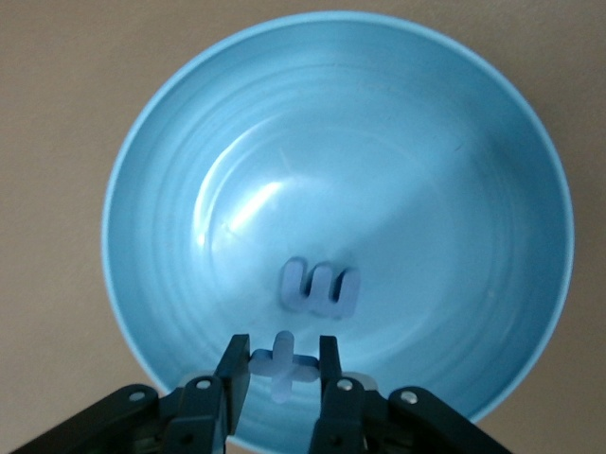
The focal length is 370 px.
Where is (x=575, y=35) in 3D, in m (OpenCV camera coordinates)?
(0.115, -0.084, 0.156)

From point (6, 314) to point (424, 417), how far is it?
221mm

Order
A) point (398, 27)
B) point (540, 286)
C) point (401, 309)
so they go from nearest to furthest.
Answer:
point (398, 27), point (540, 286), point (401, 309)

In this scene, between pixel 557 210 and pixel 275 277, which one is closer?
pixel 557 210

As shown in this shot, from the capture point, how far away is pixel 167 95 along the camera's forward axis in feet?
0.478

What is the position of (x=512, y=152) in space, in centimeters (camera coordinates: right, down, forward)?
(8.6, -3.3, 15.2)

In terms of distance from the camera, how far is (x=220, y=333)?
18.9cm

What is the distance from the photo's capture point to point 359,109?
163 millimetres

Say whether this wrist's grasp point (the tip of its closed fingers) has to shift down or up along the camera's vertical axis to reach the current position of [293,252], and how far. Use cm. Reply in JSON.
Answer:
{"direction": "up", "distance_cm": 5.2}

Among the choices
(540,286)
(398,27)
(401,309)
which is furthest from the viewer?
(401,309)

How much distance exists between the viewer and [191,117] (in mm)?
160

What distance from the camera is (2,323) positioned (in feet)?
0.661

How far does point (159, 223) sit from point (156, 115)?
2.03 inches

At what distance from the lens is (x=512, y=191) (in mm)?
158

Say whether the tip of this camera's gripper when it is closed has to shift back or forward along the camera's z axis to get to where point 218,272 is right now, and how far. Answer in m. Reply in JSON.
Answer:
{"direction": "forward", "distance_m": 0.020}

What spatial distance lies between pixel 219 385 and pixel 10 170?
159mm

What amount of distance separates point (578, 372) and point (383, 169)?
14.7cm

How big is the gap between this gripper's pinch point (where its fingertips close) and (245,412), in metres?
0.043

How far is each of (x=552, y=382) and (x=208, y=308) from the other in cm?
18.3

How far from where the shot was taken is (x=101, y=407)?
0.104 meters

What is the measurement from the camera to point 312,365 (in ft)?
0.495

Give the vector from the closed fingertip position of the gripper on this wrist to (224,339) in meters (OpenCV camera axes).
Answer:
(-0.032, -0.006, 0.025)

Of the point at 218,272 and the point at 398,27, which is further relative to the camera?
the point at 218,272

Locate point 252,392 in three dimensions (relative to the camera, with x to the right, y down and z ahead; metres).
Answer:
(-0.028, 0.085, 0.191)

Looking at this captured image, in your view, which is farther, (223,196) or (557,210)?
(223,196)

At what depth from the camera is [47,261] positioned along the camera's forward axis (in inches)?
7.57

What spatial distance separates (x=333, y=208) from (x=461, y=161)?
61 mm
